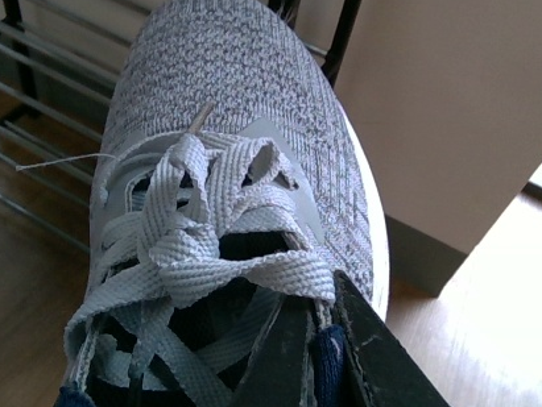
How far away from the viewer does point (493, 398) sit (centimeters)? Say it as you would aloud. Seventy-six centimetres
I'd like to know the distance between point (285, 377) and point (302, 190). Use centimeters. Say it as you would aloud. Six centimetres
Looking at this photo, what's the depth of point (302, 190) (centimeters)? Say it as you would aloud. Thirteen centimetres
